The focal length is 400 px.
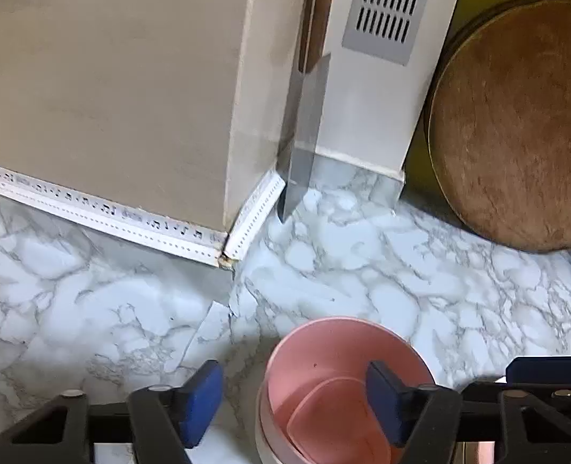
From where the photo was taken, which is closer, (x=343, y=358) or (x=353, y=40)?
(x=343, y=358)

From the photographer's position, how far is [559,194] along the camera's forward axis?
46.2 cm

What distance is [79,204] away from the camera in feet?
1.182

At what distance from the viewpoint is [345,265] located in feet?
1.460

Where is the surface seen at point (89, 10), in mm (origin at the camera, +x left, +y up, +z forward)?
(147, 171, 242)

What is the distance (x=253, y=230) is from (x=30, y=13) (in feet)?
0.966

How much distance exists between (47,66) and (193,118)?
15.1 cm

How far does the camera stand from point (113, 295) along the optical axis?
1.170 feet

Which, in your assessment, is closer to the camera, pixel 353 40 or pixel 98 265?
pixel 98 265

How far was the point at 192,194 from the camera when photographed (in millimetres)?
321

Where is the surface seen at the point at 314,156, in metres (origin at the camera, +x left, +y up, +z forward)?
(-0.038, 0.100, 0.526)

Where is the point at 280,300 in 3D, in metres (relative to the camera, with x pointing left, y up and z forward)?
(0.005, -0.067, 0.388)

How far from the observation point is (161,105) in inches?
10.95

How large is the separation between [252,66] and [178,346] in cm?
23.4

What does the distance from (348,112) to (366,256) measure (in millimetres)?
185

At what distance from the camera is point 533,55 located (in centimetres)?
36.1

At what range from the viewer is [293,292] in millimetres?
399

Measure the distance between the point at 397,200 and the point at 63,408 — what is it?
0.501 metres

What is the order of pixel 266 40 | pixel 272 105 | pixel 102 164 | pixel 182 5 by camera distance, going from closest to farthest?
pixel 182 5 < pixel 266 40 < pixel 102 164 < pixel 272 105

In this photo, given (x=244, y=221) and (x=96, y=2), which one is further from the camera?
(x=244, y=221)

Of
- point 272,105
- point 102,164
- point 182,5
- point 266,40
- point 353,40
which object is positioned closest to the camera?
point 182,5

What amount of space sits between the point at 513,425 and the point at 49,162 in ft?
1.354

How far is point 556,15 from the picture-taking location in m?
0.321
